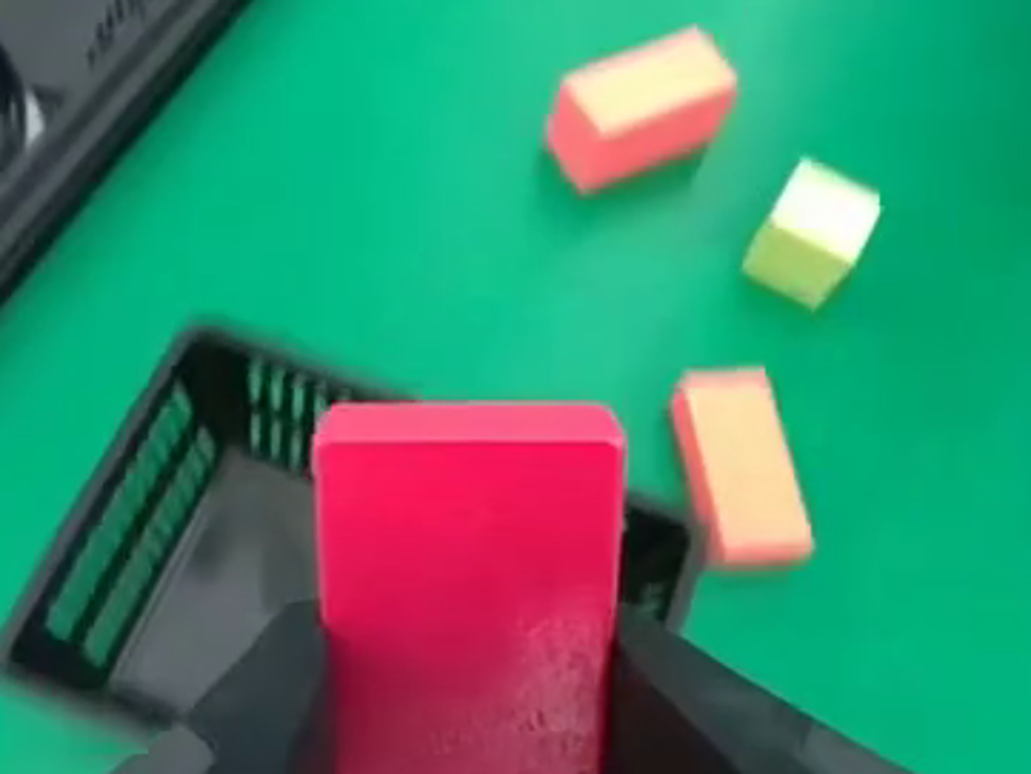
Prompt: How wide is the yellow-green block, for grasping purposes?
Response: The yellow-green block: about 1.2 inches.

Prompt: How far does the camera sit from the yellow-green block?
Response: 12.0 inches.

